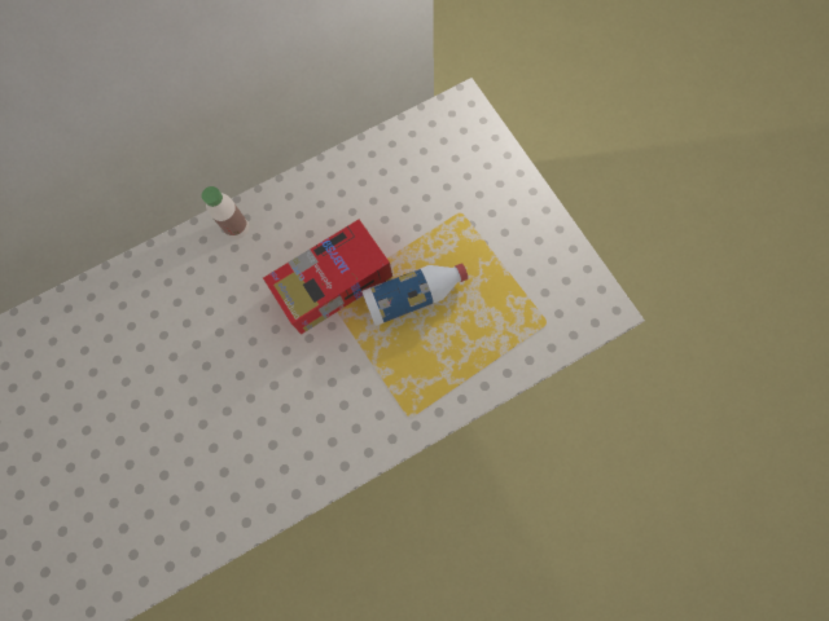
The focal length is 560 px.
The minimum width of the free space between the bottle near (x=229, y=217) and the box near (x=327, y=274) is 4.9 inches.
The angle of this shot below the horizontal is 74°.
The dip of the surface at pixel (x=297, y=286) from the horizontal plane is 0°.
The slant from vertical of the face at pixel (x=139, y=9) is 0°.
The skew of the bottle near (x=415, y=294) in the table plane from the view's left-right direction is 22°.
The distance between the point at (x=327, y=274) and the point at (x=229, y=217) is 7.8 inches.
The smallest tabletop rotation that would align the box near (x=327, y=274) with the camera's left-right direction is 34°.
